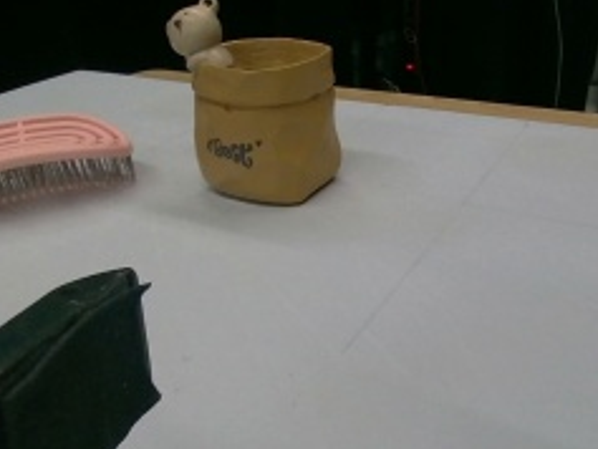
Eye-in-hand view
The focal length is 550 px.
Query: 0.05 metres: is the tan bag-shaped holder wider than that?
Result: yes
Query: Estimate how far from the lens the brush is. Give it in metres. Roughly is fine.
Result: 0.31 metres
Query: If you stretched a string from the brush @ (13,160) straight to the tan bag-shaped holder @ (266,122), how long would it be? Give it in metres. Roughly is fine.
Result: 0.15 metres
